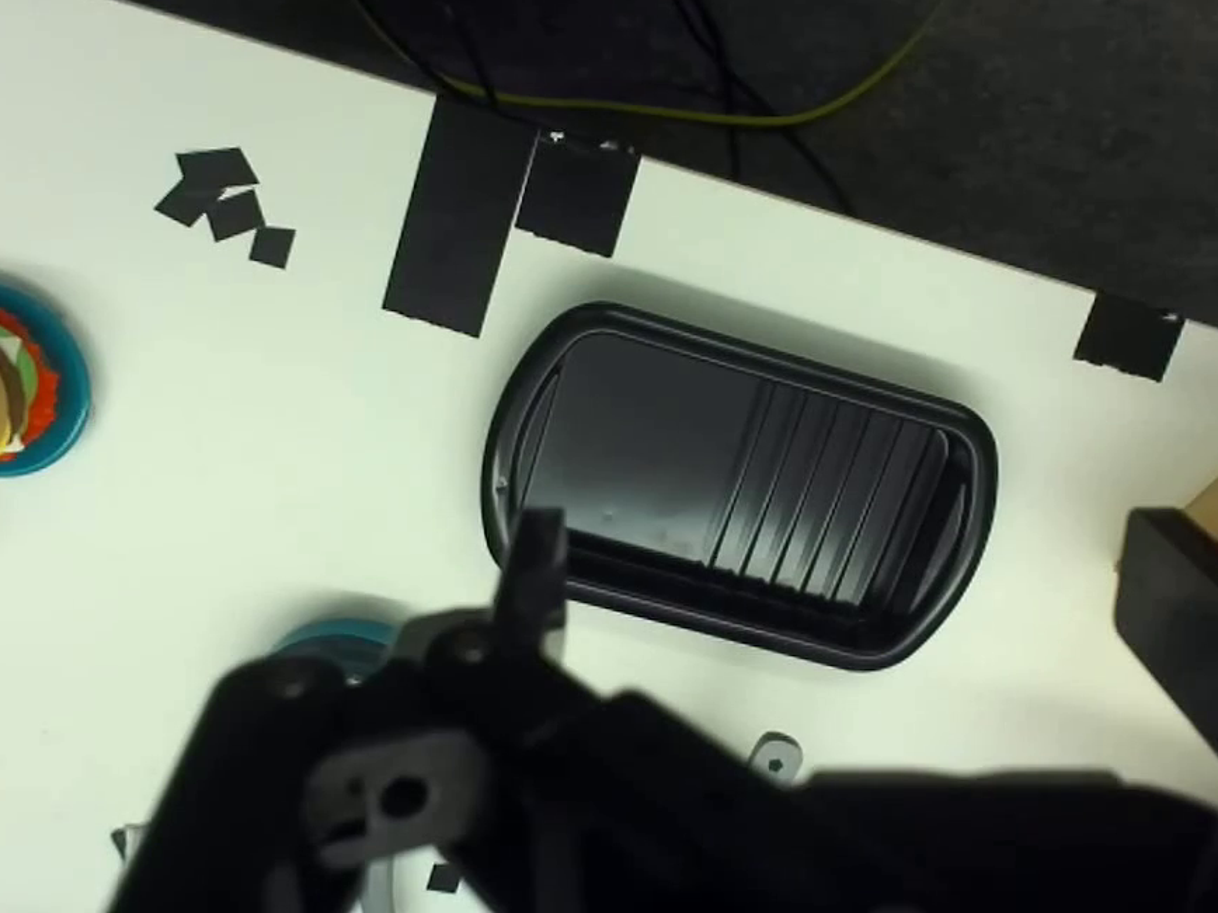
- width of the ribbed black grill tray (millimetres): 151
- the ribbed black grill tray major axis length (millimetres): 257
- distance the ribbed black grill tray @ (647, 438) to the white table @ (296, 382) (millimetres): 179
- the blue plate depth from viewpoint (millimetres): 503
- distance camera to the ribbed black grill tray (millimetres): 531
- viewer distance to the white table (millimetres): 518
